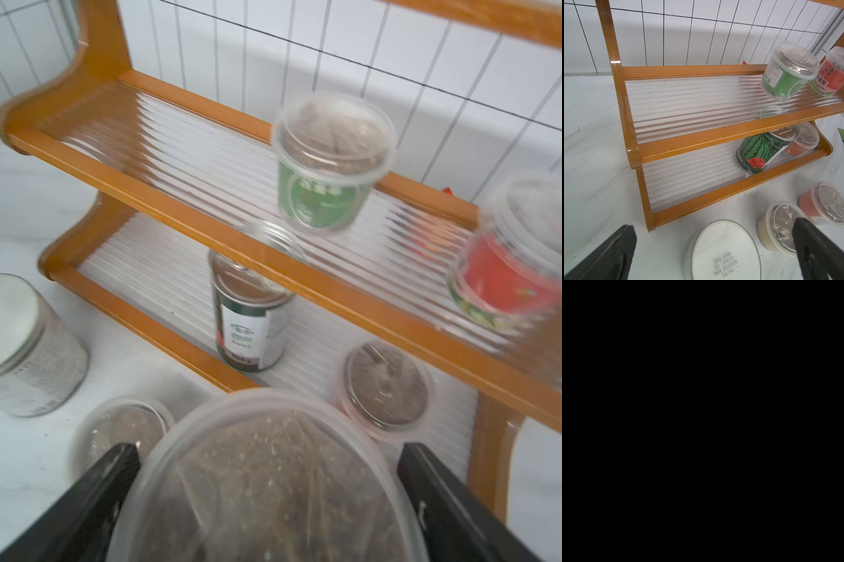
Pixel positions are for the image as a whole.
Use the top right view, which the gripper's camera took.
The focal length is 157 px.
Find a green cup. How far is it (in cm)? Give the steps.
Location: (788, 70)
Endpoints: (771, 51), (801, 87)
Span in pixels = √((801 − 771)² + (87 − 51)²) = 47 px
Real span ≈ 7.0 cm
Distance = focal length × real span ÷ span in pixels = 157 × 7.0 ÷ 47 = 23.4 cm
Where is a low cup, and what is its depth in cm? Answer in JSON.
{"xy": [805, 143], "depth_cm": 34.6}
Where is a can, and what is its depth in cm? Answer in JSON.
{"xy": [756, 153], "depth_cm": 29.5}
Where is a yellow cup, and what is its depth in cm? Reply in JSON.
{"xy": [779, 229], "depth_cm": 25.4}
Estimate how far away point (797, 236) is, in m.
0.088
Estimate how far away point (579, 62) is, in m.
0.387
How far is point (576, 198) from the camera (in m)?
0.259
